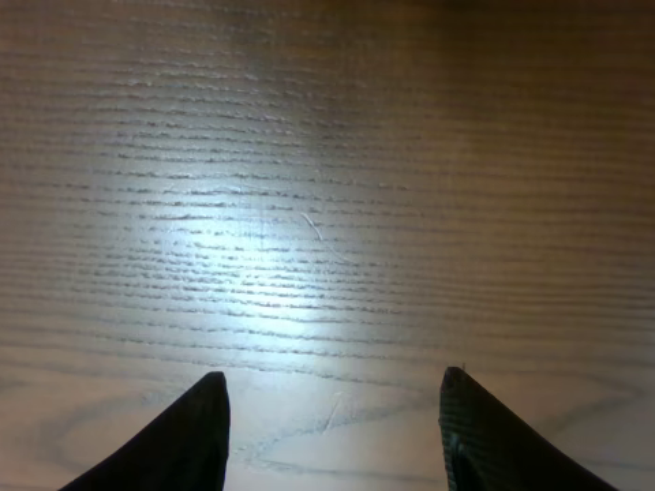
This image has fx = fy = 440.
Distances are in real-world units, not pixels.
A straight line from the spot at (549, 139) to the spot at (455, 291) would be 6.5 centimeters long.
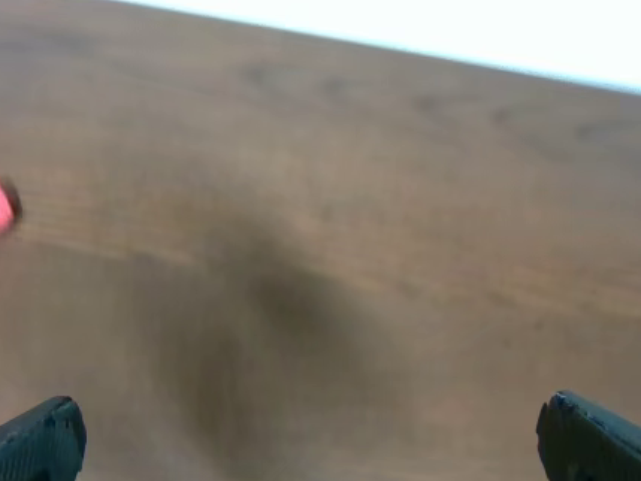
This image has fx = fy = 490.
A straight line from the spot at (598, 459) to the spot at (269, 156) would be 42.7 centimeters long.
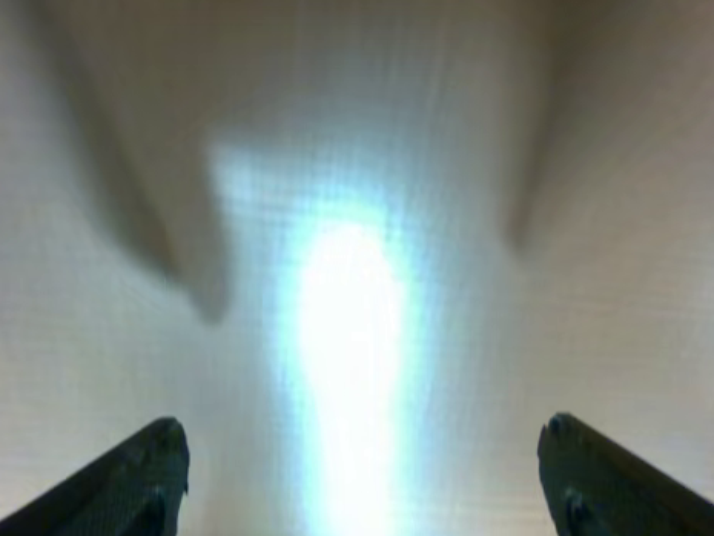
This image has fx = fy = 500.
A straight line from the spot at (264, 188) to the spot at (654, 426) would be 15.1 centimeters long.
